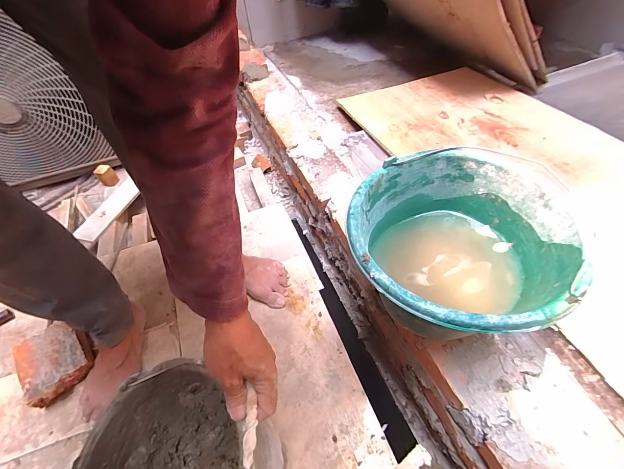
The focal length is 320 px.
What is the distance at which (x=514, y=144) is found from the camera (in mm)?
764

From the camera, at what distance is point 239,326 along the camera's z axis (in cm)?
32.3

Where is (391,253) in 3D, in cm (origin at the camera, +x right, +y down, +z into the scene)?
(12.0, 2.9, 48.6)

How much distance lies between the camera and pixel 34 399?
52.5cm

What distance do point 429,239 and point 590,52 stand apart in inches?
41.19

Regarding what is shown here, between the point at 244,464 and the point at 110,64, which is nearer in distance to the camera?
the point at 110,64

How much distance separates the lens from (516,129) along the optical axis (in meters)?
0.814

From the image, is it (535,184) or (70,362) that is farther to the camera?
(70,362)

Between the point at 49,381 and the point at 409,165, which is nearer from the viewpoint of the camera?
the point at 409,165

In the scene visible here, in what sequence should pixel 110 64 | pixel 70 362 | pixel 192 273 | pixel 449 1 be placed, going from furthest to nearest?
1. pixel 449 1
2. pixel 70 362
3. pixel 192 273
4. pixel 110 64

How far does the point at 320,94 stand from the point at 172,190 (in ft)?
3.047

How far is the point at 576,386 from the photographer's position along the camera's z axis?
1.556ft

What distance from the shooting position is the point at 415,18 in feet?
4.249

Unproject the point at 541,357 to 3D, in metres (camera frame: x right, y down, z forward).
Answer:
(0.370, 0.198, 0.516)

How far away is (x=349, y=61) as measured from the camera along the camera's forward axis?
4.124 feet

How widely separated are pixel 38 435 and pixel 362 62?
54.62 inches

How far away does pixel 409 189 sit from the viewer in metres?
0.485

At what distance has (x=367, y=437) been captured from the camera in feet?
1.690

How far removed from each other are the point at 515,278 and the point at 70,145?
118.0 centimetres

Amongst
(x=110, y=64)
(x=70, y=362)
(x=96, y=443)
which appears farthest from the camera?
(x=70, y=362)

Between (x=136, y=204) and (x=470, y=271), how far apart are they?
2.911ft

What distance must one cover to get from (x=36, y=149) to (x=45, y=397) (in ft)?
2.421

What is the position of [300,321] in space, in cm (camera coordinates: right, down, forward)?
(-2.4, 17.5, 64.7)
